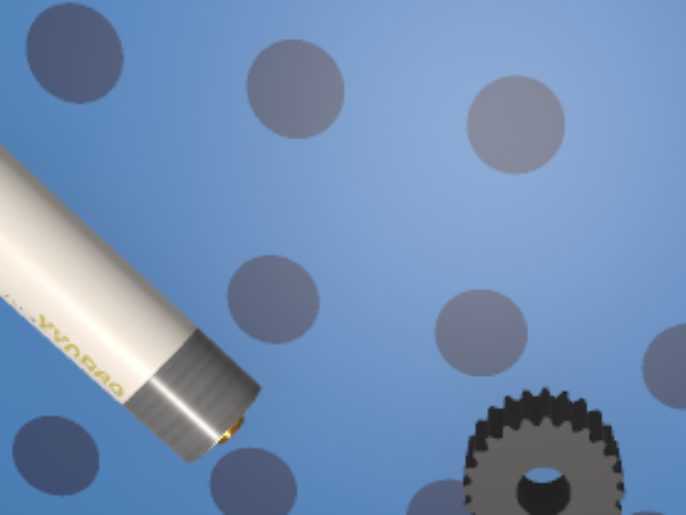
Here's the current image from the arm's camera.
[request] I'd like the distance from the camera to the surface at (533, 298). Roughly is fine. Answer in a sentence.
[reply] The depth is 16 centimeters.
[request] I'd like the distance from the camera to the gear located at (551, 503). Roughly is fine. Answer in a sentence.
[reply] The depth is 16 centimeters.
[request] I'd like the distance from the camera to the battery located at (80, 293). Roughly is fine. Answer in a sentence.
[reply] The depth is 15 centimeters.
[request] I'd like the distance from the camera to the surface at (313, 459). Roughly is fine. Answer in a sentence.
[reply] The depth is 17 centimeters.
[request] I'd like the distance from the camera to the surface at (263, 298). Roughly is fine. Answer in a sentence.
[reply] The depth is 16 centimeters.
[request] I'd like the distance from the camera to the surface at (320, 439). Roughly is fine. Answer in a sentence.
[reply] The depth is 17 centimeters.
